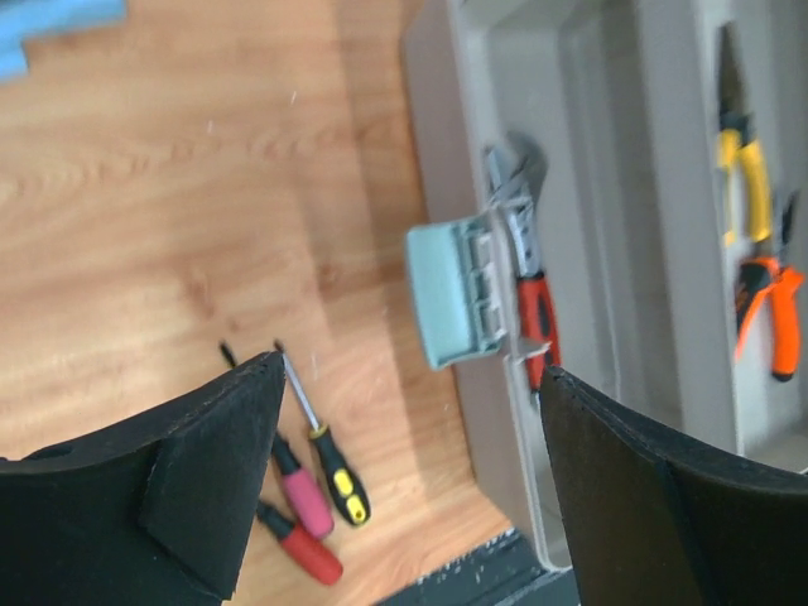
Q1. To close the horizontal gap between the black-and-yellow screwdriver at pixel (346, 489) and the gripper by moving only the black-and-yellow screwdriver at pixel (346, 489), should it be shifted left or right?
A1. Right.

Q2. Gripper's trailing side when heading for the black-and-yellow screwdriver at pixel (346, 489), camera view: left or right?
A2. Right.

